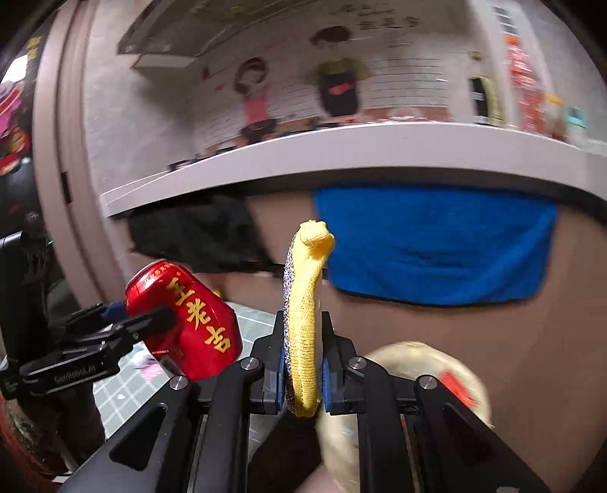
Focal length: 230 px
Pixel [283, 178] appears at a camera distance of 33.9 cm.
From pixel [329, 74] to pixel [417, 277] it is 80.4 cm.
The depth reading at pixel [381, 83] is 61.5 cm.
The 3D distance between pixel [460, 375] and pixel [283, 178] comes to 40.4 cm.
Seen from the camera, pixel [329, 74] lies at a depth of 67.3 cm.
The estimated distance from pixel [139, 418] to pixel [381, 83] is 92.8 cm.
